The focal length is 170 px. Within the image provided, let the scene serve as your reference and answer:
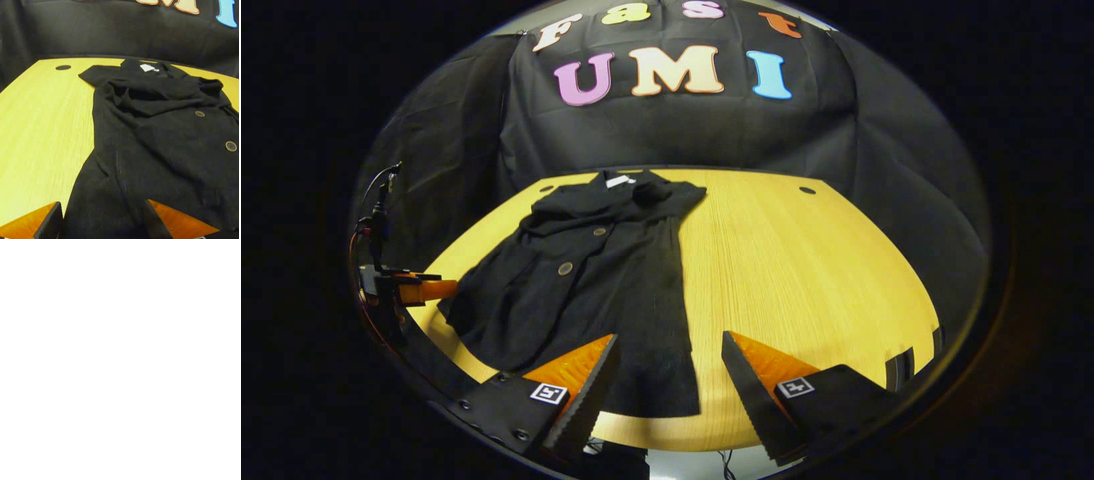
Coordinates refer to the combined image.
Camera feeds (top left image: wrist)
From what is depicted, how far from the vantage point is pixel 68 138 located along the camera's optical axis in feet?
0.761

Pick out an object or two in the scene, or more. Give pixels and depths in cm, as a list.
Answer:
- garment [181,153]: 19.6 cm
- counter [20,148]: 20.3 cm

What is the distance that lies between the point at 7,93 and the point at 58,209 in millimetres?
357

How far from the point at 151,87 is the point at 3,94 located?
0.353 metres

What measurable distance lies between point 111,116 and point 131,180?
0.130m

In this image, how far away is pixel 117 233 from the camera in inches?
4.78

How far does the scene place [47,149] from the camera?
20.9cm

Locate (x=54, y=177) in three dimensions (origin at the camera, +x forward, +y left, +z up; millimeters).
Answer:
(174, 78, -78)

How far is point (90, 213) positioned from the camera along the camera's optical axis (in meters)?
0.137

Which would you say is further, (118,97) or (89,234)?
(118,97)

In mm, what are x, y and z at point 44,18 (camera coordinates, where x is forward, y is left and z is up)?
(604, 343, 584)

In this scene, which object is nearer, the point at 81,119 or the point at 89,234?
the point at 89,234

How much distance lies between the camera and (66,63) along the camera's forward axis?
0.541 metres

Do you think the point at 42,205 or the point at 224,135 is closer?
the point at 42,205

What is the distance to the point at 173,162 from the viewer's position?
18.6 cm

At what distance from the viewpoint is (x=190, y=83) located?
36.5cm

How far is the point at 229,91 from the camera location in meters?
0.495

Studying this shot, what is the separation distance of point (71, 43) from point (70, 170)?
0.747m
